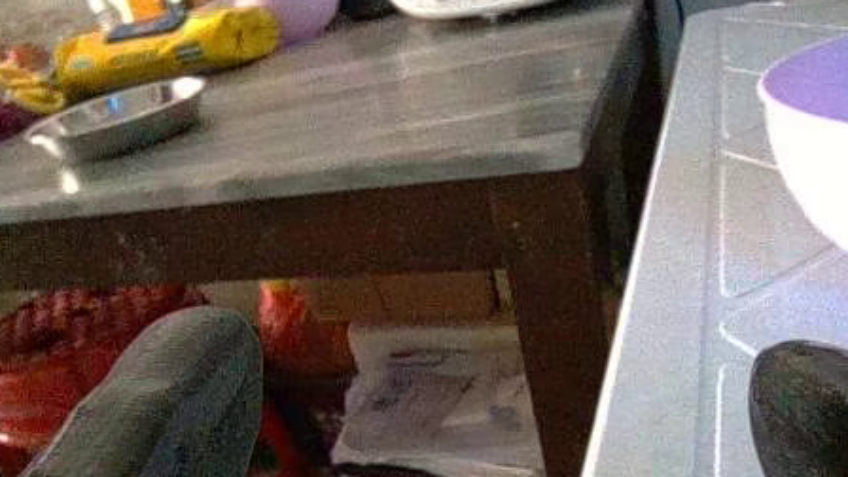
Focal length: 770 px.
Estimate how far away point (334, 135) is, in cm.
53.3
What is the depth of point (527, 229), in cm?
47.5
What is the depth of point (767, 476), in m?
0.100
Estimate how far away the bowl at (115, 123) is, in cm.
61.7
